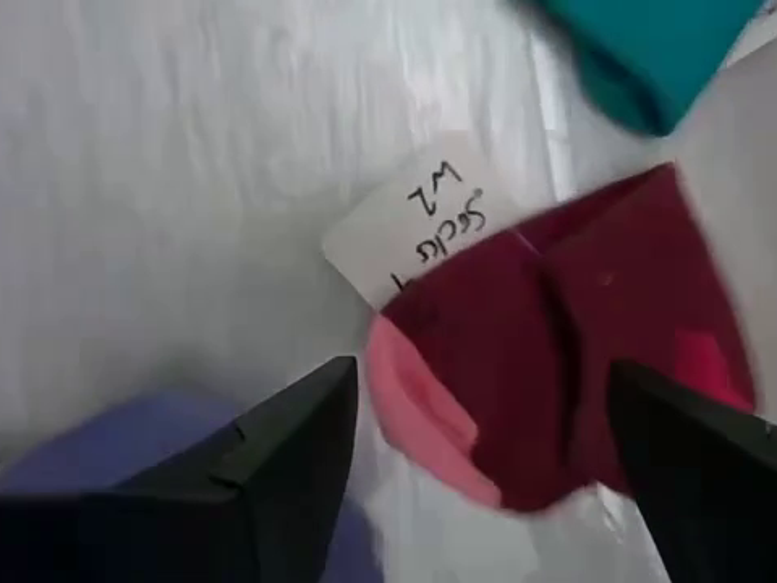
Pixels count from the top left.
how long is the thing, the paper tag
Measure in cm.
5.1
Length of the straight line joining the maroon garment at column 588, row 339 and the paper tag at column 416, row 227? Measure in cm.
5.6
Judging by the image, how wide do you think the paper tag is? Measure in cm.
2.6
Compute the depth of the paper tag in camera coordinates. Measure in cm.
14.3
